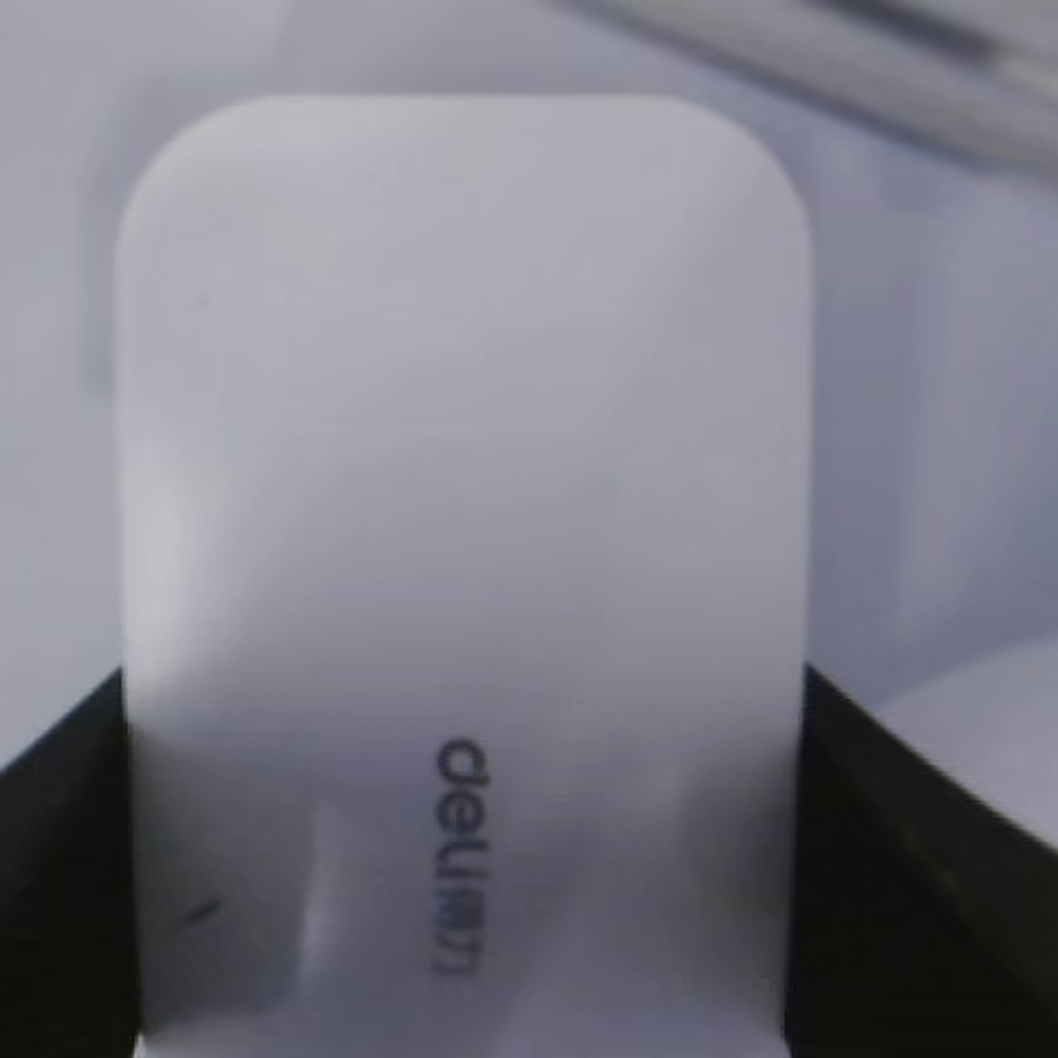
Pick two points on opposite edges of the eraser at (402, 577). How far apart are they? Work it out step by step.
Actual size: about 6.0 cm
Endpoints: (124, 577), (805, 577)
Size in pixels = 805 - 124 = 681 px
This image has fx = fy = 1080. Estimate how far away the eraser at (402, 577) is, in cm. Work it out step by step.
Depth = focal length * actual size / size in pixels = 1080 * 6.0 / 681 = 9.5 cm
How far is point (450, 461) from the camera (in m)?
0.09
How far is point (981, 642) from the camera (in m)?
0.12
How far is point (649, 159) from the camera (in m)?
0.09
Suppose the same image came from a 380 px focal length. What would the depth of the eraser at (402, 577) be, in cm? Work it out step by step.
Depth = focal length * actual size / size in pixels = 380 * 6.0 / 681 = 3.3 cm
